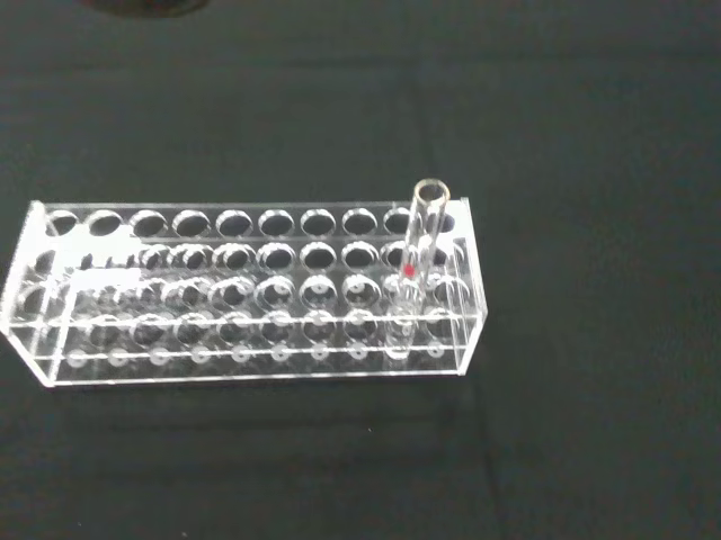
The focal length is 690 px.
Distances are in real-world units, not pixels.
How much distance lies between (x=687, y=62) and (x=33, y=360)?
56.8 centimetres

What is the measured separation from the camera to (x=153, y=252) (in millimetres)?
410

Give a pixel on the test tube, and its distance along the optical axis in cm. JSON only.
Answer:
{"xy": [419, 254], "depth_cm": 33.8}

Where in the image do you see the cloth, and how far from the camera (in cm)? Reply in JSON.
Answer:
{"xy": [586, 136], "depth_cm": 54.8}

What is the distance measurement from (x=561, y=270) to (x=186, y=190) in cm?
27.0

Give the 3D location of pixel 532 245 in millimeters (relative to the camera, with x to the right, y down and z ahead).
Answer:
(118, -18, 482)

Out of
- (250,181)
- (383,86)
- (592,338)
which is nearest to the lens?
(592,338)

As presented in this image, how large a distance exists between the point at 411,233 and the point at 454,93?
27.9 centimetres

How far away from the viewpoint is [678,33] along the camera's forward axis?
63.3cm

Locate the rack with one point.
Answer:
[243,293]

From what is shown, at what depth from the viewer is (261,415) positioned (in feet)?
1.313

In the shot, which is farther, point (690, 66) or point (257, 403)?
point (690, 66)

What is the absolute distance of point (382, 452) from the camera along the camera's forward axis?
391 millimetres

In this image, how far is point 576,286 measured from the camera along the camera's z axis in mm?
463

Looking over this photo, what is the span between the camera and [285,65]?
58.3 cm

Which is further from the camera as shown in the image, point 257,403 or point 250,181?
point 250,181

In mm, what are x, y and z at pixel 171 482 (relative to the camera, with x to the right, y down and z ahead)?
(-104, 115, 377)

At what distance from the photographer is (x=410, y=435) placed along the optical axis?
39.7 cm

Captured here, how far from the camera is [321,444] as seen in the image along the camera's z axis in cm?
39.2

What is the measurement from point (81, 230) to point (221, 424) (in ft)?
0.460
